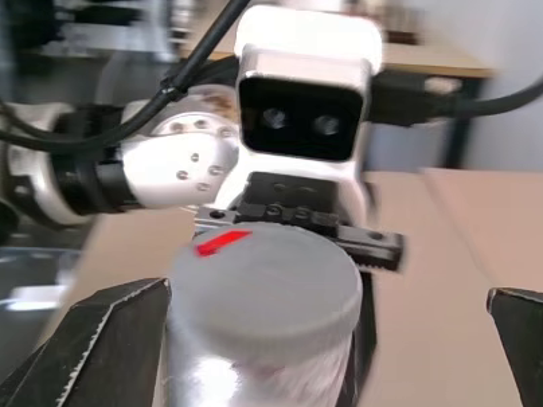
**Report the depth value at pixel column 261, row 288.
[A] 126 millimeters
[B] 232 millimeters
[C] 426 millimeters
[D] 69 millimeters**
[A] 126 millimeters

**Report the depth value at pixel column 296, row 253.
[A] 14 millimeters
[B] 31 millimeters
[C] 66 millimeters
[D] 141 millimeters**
[D] 141 millimeters

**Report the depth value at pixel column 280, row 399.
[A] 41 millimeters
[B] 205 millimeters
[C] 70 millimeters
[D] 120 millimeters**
[D] 120 millimeters

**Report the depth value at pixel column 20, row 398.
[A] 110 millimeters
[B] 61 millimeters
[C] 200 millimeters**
[B] 61 millimeters

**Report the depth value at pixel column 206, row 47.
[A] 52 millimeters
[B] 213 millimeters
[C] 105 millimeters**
[B] 213 millimeters

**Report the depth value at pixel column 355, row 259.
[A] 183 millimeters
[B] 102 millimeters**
[A] 183 millimeters

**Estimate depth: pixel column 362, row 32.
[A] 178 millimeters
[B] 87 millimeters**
[A] 178 millimeters

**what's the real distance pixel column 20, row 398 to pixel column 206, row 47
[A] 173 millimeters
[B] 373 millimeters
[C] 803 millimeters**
[A] 173 millimeters

